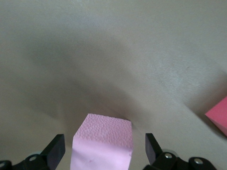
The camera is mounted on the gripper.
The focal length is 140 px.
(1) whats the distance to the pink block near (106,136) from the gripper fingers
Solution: approx. 26 millimetres
